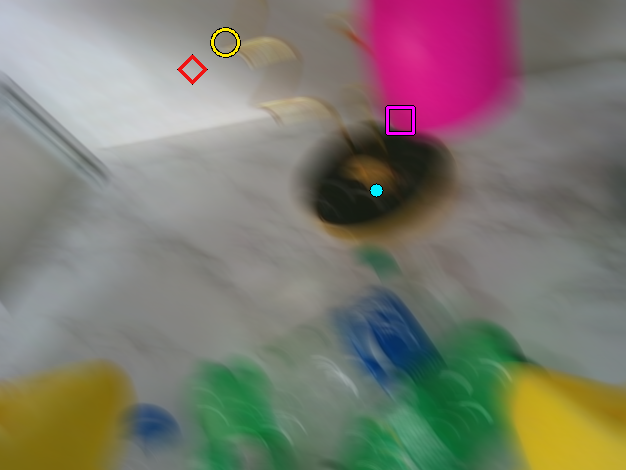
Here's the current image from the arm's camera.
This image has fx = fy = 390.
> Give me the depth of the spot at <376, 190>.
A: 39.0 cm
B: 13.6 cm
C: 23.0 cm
A: 39.0 cm
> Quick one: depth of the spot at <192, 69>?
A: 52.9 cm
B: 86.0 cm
A: 52.9 cm
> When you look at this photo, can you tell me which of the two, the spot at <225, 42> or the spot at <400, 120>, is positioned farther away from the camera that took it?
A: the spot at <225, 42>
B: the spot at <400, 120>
A: the spot at <225, 42>
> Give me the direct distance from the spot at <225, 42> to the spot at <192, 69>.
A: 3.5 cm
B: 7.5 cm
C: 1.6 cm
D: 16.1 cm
B: 7.5 cm
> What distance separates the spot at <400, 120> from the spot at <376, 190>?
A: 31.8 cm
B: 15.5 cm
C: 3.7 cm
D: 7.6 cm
B: 15.5 cm
